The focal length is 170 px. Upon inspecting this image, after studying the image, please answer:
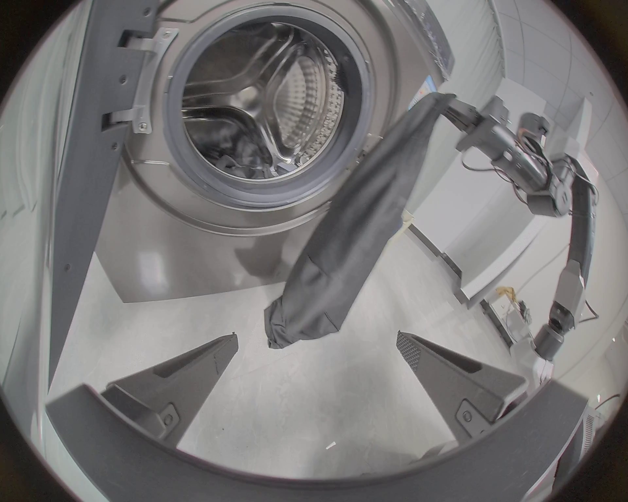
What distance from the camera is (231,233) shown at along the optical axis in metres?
0.314

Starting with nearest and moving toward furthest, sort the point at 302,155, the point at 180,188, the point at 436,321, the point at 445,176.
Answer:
the point at 180,188
the point at 302,155
the point at 436,321
the point at 445,176

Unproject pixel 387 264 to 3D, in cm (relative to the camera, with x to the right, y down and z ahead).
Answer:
(49.5, 9.2, 109.1)

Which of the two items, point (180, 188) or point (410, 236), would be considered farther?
point (410, 236)

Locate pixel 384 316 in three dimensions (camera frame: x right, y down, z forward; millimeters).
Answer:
(315, 293, 699)

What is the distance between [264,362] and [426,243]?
255.1 cm

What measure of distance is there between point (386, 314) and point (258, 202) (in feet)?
2.336

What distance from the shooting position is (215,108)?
31.9cm

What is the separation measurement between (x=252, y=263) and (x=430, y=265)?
6.210 ft

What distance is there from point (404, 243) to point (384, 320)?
1222 mm

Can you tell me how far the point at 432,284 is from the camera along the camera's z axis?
4.222ft

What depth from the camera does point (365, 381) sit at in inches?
17.23

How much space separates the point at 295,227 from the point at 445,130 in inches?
76.59

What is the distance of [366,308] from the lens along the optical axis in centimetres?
68.4

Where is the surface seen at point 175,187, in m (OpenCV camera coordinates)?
(-0.209, -0.096, 0.203)

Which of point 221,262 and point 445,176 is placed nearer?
point 221,262

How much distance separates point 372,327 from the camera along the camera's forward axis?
0.620 meters

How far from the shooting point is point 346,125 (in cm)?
29.0

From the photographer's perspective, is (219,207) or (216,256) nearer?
(219,207)

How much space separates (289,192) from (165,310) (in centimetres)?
41.7

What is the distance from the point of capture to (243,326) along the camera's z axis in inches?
16.07

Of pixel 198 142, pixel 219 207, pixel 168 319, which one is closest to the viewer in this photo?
pixel 219 207

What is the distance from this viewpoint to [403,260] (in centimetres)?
129.3
